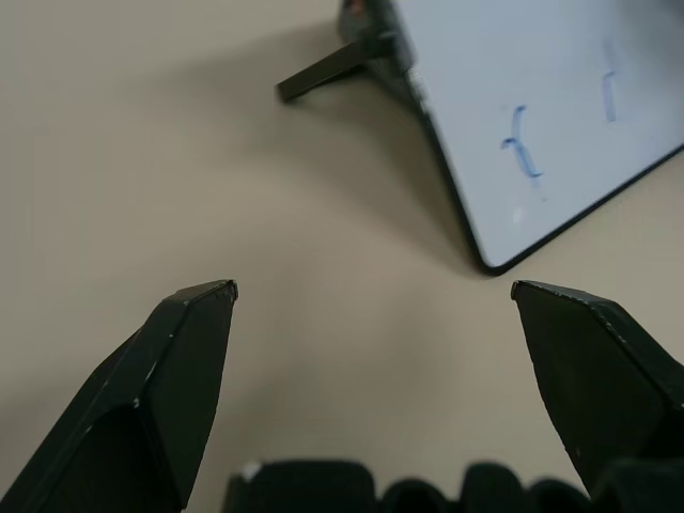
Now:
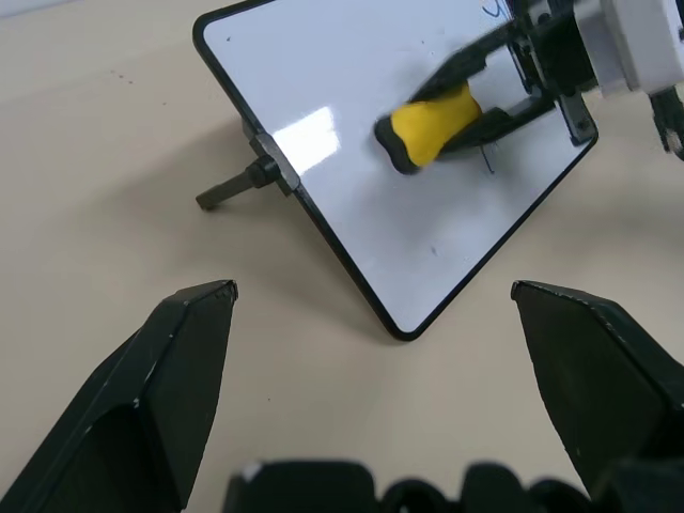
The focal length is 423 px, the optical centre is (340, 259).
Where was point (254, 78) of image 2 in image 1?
out of view
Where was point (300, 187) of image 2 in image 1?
[415, 70]
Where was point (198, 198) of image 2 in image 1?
[279, 87]
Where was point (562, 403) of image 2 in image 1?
on the gripper
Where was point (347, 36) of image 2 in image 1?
out of view
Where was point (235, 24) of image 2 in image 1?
out of view
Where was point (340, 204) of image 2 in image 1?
[453, 102]
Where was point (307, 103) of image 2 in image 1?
out of view
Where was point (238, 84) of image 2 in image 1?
out of view
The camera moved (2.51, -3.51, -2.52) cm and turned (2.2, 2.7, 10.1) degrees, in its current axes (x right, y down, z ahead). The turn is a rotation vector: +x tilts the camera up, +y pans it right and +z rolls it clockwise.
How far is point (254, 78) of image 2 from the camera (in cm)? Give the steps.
Match in image 1: out of view, so can't triangulate
Estimated depth ~ 17.7 cm
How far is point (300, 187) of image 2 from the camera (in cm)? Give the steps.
Match in image 1: (415, 70)
Lens distortion: small
With the camera's turn undone = (415, 70) rotated by (-2.2, -2.7, -10.1) degrees = (362, 82)
Shift in y = 82 - 187 = -105 px
Pixels from centre = 82 - 259 = -177 px
Depth = (focal length * move down - pixels from centre * move ahead) / shift = (423 * (-3.51) - (-177) * (-2.52)) / (-105) = (-1484.73 - 446.04) / (-105) = -1930.77 / (-105) = 18.4 cm
